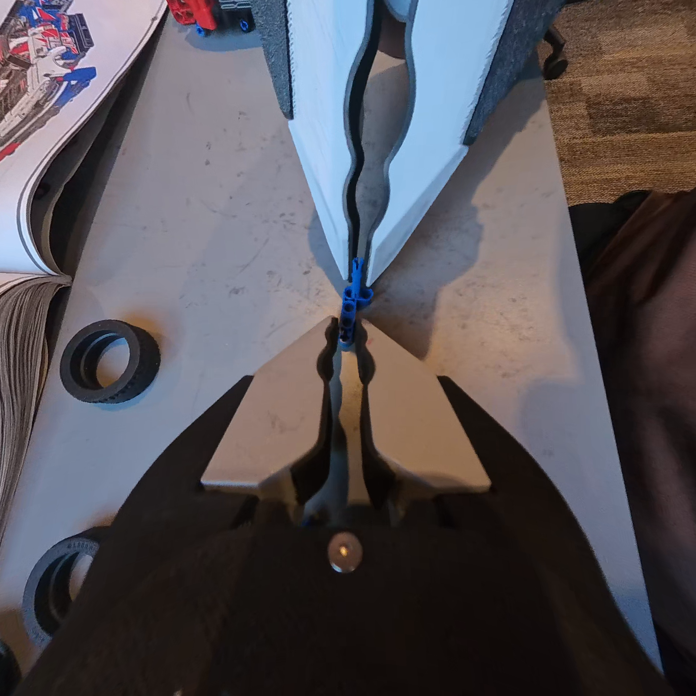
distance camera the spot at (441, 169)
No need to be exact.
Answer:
4 inches
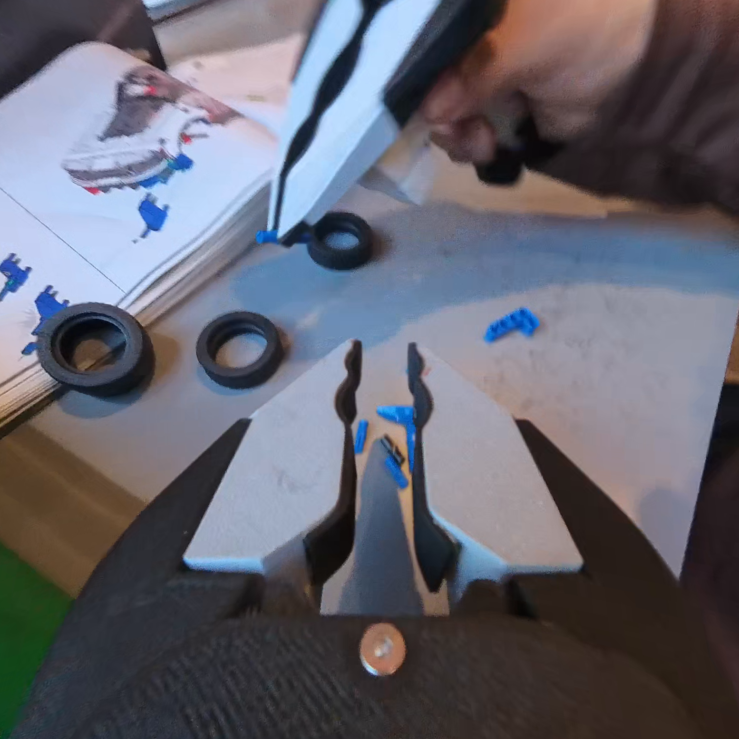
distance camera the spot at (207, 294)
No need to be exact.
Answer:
9 inches
